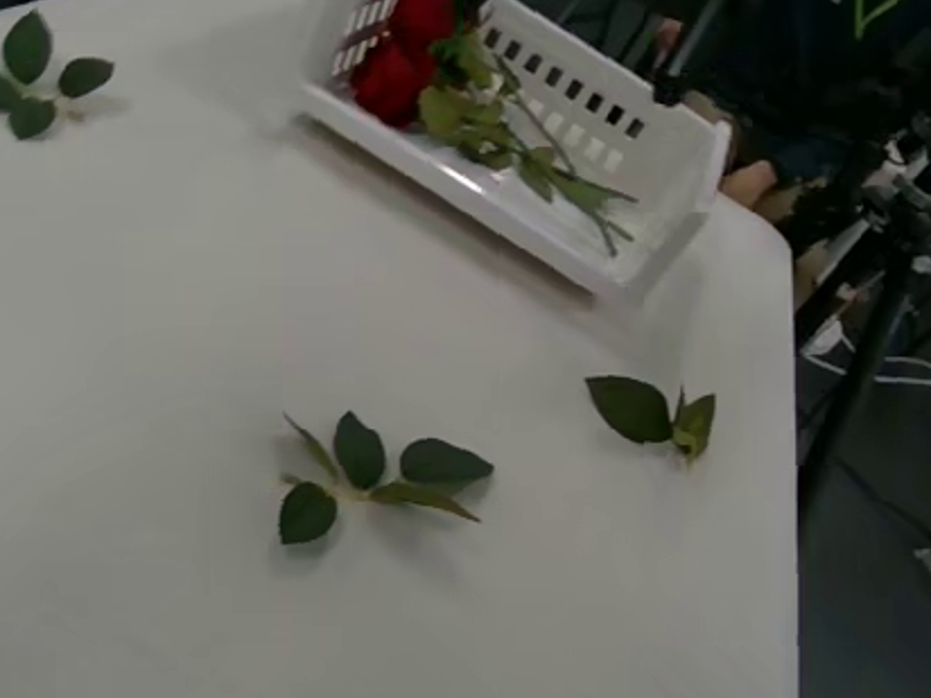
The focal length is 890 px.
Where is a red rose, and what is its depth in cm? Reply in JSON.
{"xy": [389, 82], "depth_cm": 79.1}
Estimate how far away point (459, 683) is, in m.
0.44
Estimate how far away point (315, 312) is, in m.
0.59
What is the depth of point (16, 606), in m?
0.37
